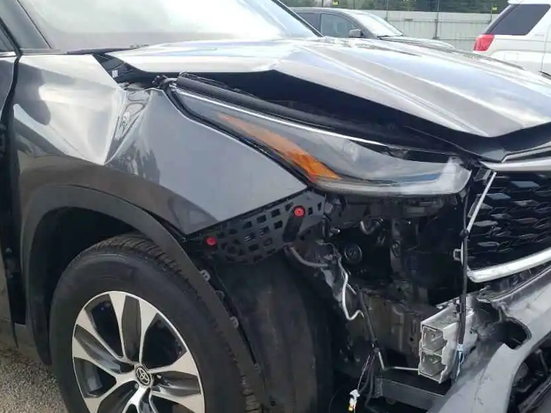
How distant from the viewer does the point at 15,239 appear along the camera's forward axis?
2279 millimetres

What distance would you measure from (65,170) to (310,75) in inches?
30.6

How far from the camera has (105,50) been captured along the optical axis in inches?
93.6

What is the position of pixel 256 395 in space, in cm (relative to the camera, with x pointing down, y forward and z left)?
(50, 176, 5)

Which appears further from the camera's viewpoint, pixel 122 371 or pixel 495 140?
pixel 122 371

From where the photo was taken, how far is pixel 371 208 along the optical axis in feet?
5.71

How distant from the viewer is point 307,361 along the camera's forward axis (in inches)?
70.1

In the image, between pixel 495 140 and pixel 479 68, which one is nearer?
pixel 495 140

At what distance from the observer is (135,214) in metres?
1.87

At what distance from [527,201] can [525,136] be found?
0.61 feet

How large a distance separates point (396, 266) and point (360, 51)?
2.67ft

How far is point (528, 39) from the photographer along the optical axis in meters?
8.98

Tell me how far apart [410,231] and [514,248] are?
0.32 meters

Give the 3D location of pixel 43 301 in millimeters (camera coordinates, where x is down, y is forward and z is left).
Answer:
(320, 2289, 770)

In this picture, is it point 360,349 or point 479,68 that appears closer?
point 360,349

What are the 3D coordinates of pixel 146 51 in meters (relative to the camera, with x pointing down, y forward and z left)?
(-0.50, 2.25, 0.42)

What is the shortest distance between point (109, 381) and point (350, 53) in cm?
132

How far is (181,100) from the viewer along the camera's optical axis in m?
1.86

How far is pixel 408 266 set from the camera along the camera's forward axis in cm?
182

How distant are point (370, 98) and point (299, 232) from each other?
41 cm

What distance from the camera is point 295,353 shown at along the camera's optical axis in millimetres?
1760
